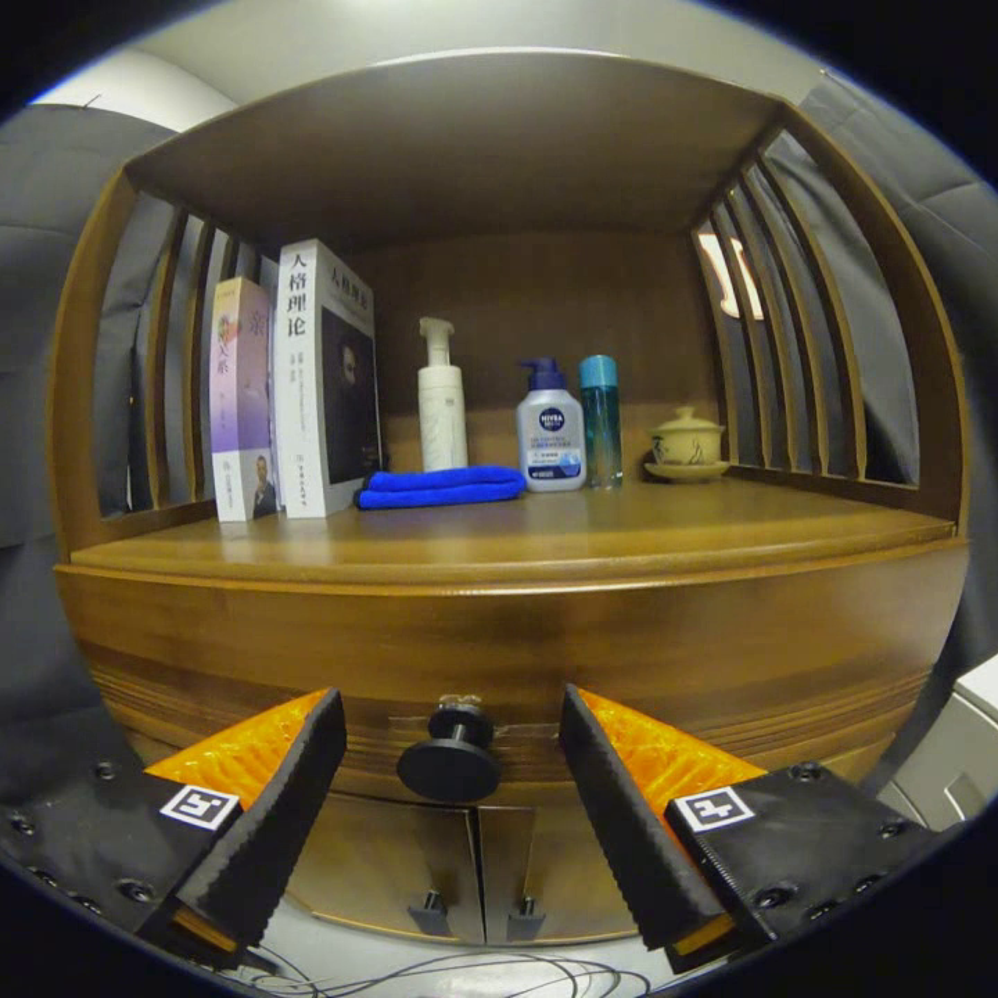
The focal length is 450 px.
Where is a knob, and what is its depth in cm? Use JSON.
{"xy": [449, 757], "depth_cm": 13.3}
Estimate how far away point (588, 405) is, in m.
0.398
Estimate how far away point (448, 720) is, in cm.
15.6
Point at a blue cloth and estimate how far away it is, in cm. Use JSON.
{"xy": [441, 488], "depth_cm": 35.9}
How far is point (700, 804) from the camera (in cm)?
6.4
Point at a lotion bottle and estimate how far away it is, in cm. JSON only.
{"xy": [552, 431], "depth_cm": 38.9}
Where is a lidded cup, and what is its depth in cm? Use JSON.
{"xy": [686, 444], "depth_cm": 38.4}
